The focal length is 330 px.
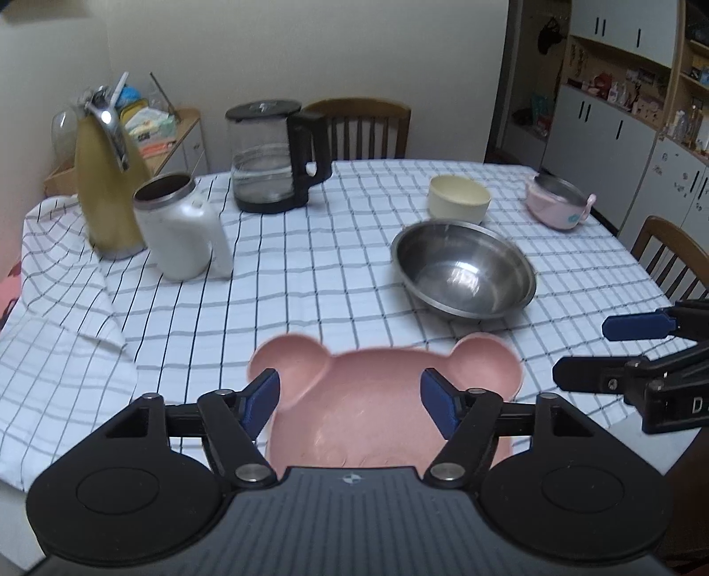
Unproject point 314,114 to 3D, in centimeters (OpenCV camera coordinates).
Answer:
(-5.7, -27.3, 45.1)

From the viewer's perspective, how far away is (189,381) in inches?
12.54

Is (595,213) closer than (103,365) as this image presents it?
No

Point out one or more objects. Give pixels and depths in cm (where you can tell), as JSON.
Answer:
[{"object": "pink bear-shaped plate", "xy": [381, 399], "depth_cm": 28.3}, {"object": "yellow thermos", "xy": [107, 177], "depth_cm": 36.7}, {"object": "glass kettle", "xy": [275, 155]}, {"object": "steel bowl", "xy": [463, 268], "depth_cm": 46.4}, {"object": "cream bowl", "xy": [459, 197]}, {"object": "white jug", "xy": [182, 226], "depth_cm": 35.8}]

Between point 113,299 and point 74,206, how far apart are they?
31.1 centimetres

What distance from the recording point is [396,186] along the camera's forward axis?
2.100 ft

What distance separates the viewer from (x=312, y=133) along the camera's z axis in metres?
0.451

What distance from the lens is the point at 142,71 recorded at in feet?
2.809

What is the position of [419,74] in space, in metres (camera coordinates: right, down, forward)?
(0.280, -0.899, 1.122)

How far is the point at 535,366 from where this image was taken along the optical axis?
34.3cm

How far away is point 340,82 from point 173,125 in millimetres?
667

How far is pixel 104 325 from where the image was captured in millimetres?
322

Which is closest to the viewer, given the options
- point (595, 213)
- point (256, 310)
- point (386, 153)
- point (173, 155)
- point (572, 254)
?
point (256, 310)

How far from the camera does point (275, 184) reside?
0.523 m

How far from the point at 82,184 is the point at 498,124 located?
3.414 meters

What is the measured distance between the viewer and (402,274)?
0.369 metres

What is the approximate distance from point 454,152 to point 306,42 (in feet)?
2.722

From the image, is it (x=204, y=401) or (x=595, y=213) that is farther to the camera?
(x=595, y=213)
